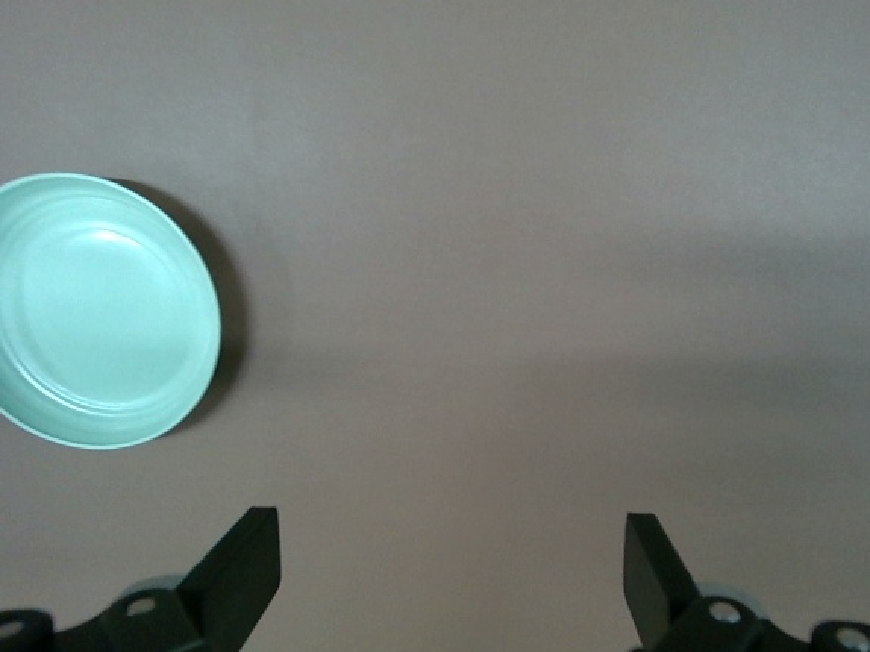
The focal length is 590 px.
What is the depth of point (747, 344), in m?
0.434
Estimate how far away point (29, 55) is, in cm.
39.9
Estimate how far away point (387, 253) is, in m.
0.424
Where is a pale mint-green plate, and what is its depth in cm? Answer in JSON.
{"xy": [109, 305], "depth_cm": 43.0}
